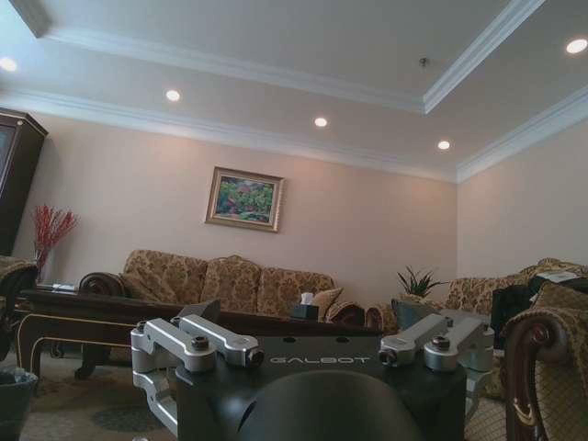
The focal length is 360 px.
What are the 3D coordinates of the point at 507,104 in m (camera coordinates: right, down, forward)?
(1.902, -1.044, 3.103)

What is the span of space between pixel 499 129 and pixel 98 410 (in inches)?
154.69

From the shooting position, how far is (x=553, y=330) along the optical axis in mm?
1278

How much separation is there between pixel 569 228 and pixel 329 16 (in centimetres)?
247.8

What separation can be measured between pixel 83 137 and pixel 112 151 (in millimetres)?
336

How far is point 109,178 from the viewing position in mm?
3718

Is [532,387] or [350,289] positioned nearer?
[532,387]

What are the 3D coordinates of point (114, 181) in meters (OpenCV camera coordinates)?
(-1.825, -0.439, 3.719)

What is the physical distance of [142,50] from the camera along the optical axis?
3.009m

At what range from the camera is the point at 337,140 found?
410.7 centimetres

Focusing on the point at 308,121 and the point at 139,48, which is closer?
the point at 139,48

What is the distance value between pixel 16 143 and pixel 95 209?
0.872 metres

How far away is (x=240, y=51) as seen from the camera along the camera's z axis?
9.813ft

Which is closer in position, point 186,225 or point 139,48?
point 139,48

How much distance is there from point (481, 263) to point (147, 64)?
3.789 m

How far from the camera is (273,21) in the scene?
2.645 m

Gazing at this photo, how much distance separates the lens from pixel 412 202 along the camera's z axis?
13.930ft

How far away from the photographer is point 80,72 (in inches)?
131.45

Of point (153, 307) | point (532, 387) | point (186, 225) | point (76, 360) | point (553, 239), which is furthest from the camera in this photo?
point (186, 225)

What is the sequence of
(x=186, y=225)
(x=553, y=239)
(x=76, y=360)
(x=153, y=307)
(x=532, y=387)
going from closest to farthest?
(x=532, y=387) → (x=153, y=307) → (x=76, y=360) → (x=553, y=239) → (x=186, y=225)

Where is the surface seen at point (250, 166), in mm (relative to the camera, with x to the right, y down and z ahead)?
(-438, -633, 4003)

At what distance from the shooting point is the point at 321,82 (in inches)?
127.32

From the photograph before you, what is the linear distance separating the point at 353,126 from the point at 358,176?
659mm
